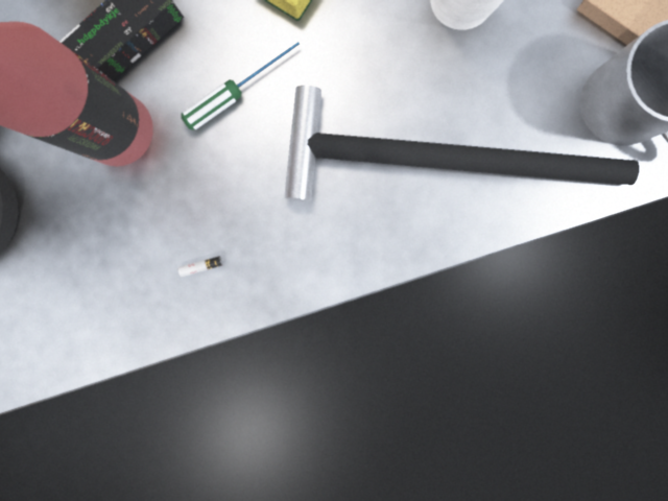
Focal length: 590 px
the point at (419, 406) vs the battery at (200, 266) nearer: The battery at (200, 266)
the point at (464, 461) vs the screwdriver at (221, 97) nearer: The screwdriver at (221, 97)
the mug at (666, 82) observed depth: 58.1 cm
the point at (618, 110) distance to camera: 52.3 cm
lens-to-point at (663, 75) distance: 57.9 cm
